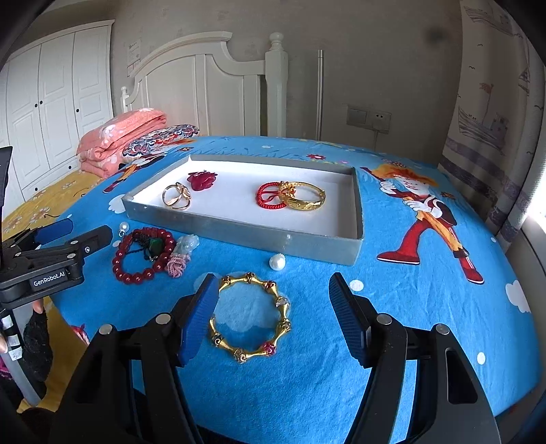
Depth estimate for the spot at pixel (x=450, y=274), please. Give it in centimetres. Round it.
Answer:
16 cm
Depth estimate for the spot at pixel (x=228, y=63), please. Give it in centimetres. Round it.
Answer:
76 cm
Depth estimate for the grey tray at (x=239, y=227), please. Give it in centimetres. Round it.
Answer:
19 cm
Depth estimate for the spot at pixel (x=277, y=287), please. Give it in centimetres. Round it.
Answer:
16 cm
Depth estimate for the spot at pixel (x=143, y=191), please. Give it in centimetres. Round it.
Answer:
26 cm
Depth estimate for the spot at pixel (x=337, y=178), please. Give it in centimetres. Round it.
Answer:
30 cm
